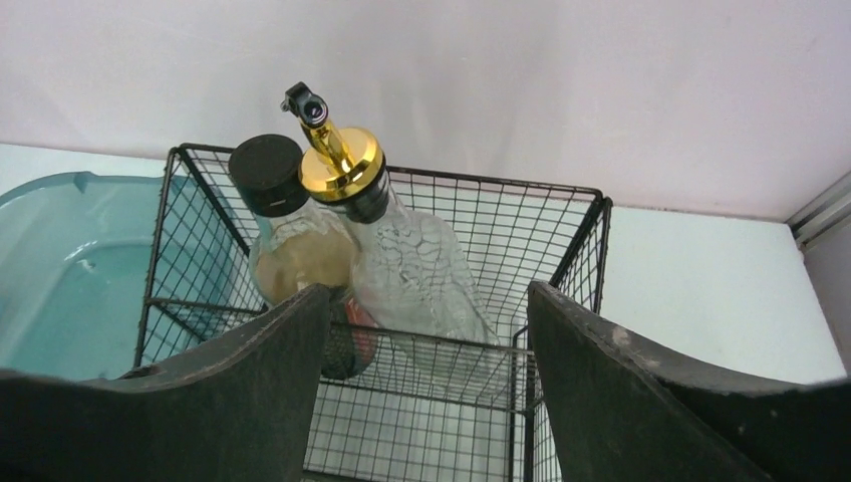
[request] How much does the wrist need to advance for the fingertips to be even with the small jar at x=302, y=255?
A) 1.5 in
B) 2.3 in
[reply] B) 2.3 in
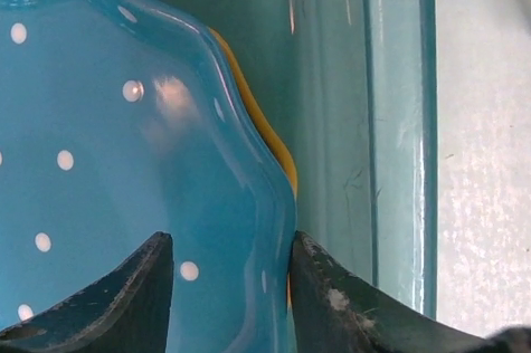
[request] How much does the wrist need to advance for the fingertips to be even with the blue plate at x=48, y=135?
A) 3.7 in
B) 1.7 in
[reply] B) 1.7 in
